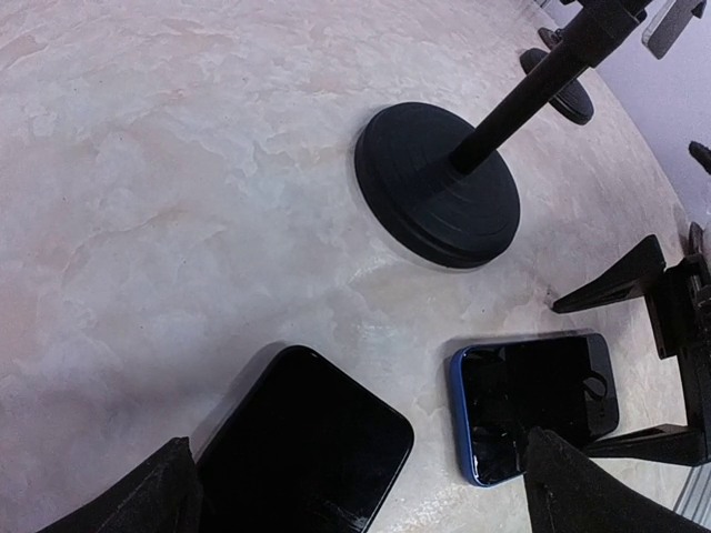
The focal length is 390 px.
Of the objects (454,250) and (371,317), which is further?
(454,250)

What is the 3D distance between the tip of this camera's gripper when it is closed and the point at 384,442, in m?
0.06

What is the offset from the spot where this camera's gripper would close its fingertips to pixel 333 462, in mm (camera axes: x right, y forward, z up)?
(-10, 47, -26)

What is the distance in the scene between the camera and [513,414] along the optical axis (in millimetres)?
183

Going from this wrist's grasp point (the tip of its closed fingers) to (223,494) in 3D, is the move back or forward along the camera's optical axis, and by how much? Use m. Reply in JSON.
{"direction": "forward", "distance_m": 0.025}

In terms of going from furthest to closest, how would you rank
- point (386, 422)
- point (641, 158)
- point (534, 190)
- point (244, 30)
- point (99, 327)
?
1. point (641, 158)
2. point (534, 190)
3. point (244, 30)
4. point (386, 422)
5. point (99, 327)

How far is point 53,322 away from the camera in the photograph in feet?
0.40

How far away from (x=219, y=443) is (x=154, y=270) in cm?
7.4

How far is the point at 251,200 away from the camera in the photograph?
0.588 feet

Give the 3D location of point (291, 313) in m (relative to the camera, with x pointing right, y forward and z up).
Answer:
(-0.028, 0.166, -0.020)

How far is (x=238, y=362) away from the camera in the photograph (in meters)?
0.15

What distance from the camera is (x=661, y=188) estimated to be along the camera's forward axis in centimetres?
45.6

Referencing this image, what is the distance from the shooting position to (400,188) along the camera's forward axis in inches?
7.80

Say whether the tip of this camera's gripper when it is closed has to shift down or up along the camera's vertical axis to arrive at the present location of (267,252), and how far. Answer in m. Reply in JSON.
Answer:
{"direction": "up", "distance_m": 0.057}

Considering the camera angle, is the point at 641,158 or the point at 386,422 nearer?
the point at 386,422

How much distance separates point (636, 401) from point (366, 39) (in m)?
0.36

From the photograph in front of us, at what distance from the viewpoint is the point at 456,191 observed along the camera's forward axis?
20.9 cm

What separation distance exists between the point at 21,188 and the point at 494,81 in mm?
375

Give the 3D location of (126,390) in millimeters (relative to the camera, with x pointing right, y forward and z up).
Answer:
(-87, 126, -47)

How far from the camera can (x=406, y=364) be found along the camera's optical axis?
0.18m

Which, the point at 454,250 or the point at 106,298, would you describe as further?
the point at 454,250

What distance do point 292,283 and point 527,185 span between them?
0.20 m

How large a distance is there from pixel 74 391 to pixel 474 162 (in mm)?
220

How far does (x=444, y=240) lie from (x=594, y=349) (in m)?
0.14

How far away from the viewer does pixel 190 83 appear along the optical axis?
191 millimetres

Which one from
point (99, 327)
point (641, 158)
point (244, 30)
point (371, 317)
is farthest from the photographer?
point (641, 158)

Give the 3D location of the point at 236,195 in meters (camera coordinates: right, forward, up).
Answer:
(-0.057, 0.176, 0.033)
